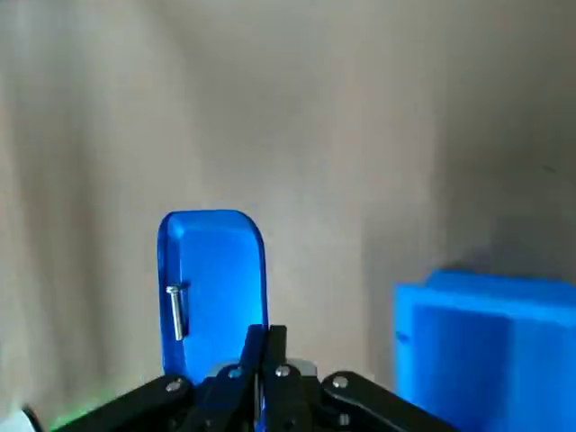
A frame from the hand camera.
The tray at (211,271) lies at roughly 17.1 cm from the camera.
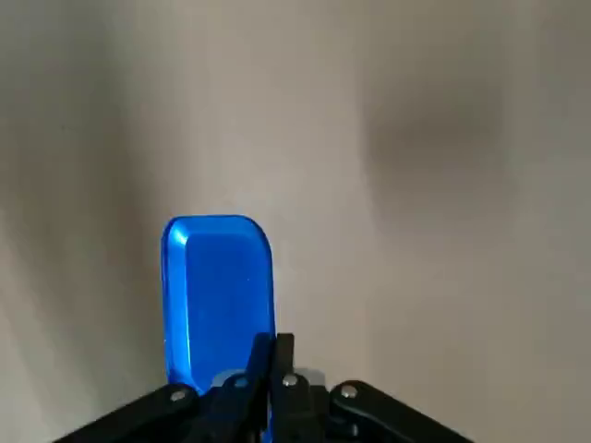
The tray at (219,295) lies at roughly 16.3 cm from the camera.
